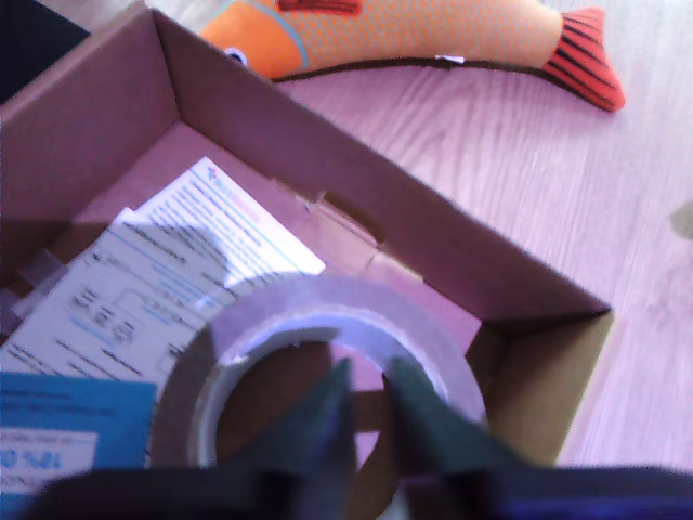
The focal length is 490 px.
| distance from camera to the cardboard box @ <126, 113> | 0.20 m |
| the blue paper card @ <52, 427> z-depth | 0.18 m |
